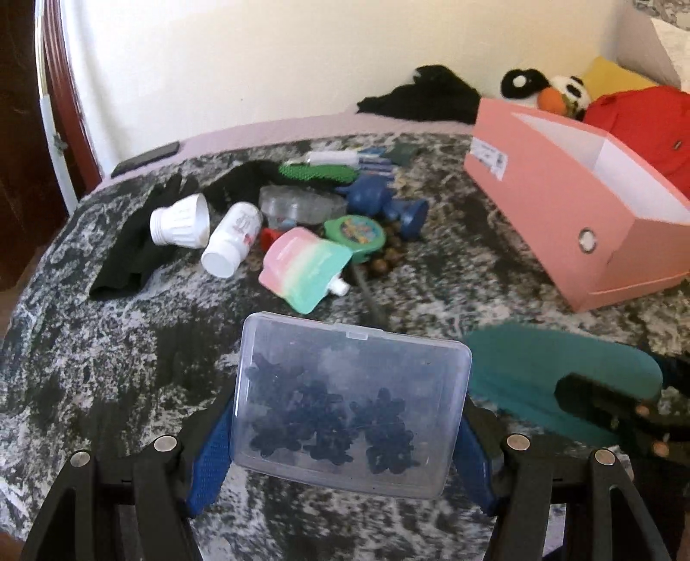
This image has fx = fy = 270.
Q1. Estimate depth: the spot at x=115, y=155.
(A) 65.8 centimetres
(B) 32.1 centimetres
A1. A

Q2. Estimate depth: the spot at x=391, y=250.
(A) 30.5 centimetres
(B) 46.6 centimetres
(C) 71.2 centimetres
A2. A

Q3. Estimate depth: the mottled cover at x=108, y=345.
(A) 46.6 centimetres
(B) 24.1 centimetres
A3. B

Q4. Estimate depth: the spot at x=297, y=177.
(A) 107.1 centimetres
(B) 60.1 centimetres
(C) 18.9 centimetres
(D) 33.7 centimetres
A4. D

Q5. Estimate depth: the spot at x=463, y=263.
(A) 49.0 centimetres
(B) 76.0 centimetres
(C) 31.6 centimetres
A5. C

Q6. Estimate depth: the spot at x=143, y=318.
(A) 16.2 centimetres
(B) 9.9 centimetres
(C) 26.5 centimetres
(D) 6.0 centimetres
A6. C

